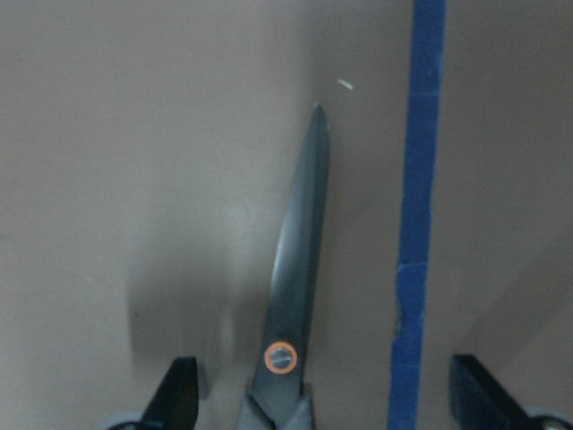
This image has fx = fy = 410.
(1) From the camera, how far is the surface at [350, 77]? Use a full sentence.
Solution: Looking through the camera, the surface at [350, 77] is about 13.1cm away.
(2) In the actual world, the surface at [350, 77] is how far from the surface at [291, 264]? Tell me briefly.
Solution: Straight-line distance, the surface at [350, 77] to the surface at [291, 264]: 6.3cm.
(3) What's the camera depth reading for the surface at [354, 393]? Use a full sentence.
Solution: The photo places the surface at [354, 393] at a depth of 14.6cm.
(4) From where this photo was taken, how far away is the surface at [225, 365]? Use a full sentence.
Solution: In this image, the depth of the surface at [225, 365] is roughly 14.6cm.
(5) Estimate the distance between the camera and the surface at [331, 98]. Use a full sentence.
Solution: Seen from the camera, the surface at [331, 98] lies at a depth of 13.3cm.
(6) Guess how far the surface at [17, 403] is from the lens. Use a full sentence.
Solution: Seen from the camera, the surface at [17, 403] lies at a depth of 15.0cm.
